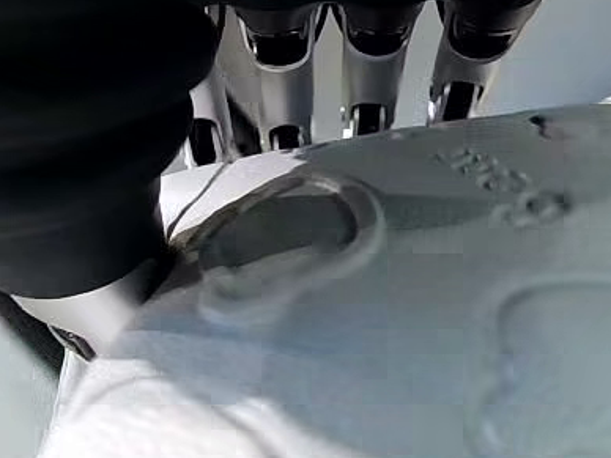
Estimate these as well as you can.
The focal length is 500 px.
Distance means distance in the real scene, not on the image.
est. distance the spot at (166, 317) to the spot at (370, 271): 3.2 centimetres.
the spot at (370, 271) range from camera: 7.4 centimetres.
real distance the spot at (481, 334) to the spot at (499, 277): 1.0 centimetres.
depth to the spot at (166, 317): 7.8 centimetres.
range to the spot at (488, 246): 7.5 centimetres.
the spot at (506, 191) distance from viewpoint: 8.2 centimetres.
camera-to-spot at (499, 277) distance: 7.1 centimetres.
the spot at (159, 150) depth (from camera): 6.6 centimetres.
